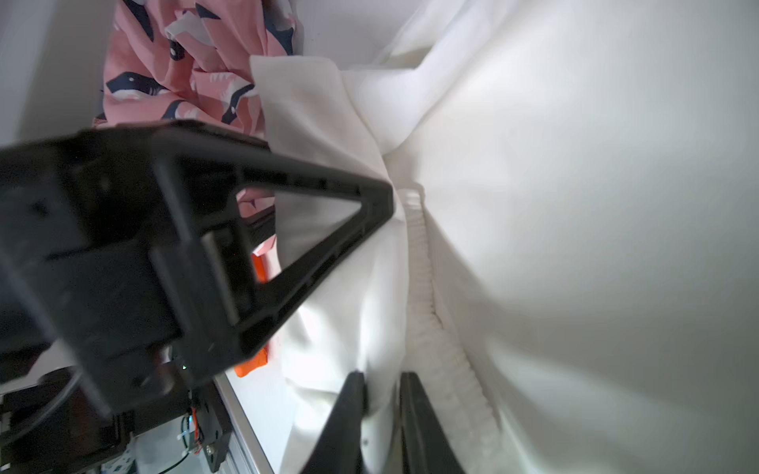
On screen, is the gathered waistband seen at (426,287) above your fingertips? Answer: Yes.
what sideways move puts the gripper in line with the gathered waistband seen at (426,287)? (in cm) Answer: From here, 2.1cm to the right.
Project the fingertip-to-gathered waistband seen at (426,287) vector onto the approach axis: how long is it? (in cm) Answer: 3.8cm in the pointing direction.
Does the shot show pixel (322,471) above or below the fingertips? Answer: In the shot, pixel (322,471) is below the fingertips.
